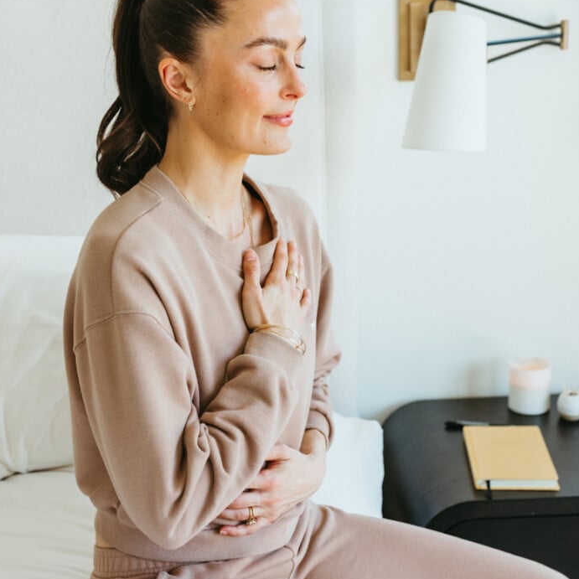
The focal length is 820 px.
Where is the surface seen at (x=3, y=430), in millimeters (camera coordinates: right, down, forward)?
(-513, 253, 1494)

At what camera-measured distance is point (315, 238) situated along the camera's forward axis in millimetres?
1308

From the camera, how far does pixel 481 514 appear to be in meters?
1.46

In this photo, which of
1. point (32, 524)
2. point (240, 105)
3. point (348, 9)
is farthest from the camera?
point (348, 9)

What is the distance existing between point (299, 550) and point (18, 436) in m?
0.61

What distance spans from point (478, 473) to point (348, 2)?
0.96 meters

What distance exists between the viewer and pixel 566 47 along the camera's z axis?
169 centimetres

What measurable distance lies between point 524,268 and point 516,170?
223mm

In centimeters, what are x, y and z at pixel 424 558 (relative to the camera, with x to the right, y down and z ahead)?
(19, 38, 116)

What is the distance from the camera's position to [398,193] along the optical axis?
1.80 meters

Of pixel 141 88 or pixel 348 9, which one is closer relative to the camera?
pixel 141 88

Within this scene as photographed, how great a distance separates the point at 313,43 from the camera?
168cm

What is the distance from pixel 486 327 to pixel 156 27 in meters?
1.11

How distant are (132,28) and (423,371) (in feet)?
3.61

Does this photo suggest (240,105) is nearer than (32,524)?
Yes

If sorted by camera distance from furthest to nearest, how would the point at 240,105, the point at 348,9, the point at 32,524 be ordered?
the point at 348,9 → the point at 32,524 → the point at 240,105

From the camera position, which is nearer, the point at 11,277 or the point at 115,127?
the point at 115,127

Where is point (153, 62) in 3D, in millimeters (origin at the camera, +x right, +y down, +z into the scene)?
(-179, -300, 1086)

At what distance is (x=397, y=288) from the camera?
1.86 meters

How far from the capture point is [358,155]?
5.84 ft

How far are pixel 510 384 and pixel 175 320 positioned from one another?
101 centimetres

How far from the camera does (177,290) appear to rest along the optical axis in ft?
3.30

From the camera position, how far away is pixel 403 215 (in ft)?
5.95
